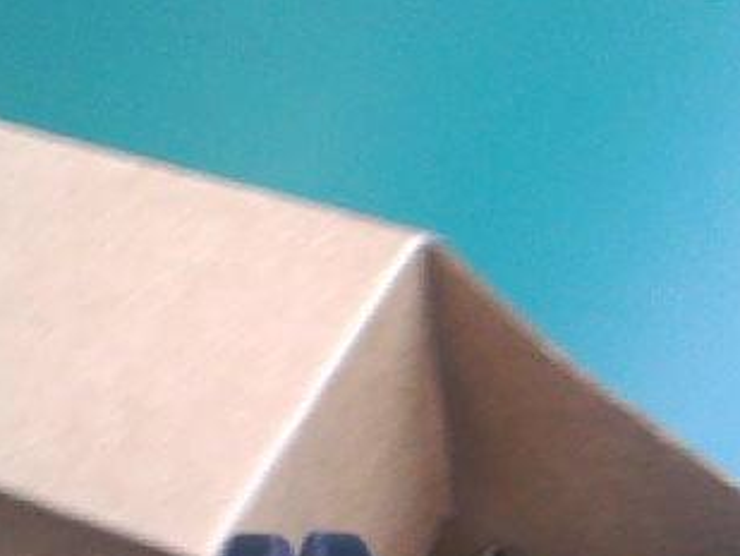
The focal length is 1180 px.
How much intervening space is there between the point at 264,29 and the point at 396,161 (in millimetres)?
95

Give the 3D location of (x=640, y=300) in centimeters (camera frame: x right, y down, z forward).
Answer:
(9.8, 0.8, 44.2)

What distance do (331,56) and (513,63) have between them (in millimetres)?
78

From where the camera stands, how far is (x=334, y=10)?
1.732 feet

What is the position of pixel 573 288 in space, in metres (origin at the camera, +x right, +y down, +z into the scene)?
(0.075, 0.004, 0.448)

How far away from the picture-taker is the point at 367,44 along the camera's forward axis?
517mm

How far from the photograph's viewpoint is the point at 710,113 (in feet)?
1.56

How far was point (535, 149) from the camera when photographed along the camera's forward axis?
1.572 feet

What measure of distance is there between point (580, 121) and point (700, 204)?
0.06m

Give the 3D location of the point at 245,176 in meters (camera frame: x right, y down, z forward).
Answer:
(-0.052, -0.043, 0.491)

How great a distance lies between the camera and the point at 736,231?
45.0 centimetres

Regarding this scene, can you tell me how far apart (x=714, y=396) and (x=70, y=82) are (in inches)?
12.01

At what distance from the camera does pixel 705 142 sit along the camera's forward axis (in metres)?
0.47

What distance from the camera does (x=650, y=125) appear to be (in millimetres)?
478

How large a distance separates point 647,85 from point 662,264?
0.08 meters

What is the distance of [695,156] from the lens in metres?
0.47

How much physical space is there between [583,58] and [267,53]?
0.442ft

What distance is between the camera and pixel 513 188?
47.2 centimetres
